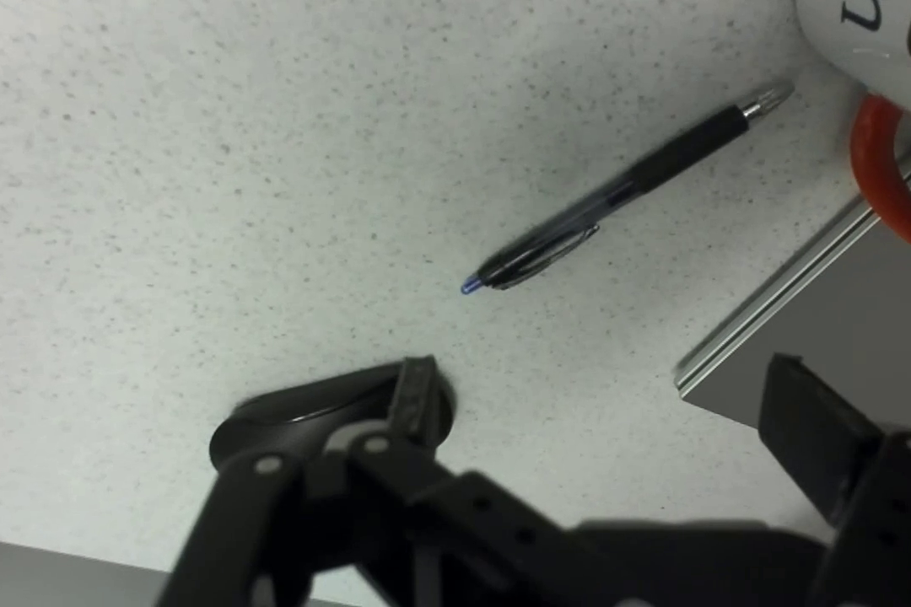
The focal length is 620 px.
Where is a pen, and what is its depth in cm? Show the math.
Pixel: (630, 186)
Endpoints: (468, 294), (791, 83)
Apparent size = √((791 - 468)² + (294 - 83)²) = 386 px
Actual size ≈ 14.4 cm
Depth = focal length · actual size / apparent size = 620 · 14.4 / 386 = 23.1 cm
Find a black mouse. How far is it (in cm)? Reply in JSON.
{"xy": [305, 422], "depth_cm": 27.7}
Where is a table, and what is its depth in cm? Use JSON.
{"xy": [187, 186], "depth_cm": 21.8}
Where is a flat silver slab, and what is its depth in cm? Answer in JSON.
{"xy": [887, 328], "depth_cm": 28.0}
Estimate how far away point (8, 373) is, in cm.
26.4
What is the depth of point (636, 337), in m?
0.294
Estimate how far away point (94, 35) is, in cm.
18.4
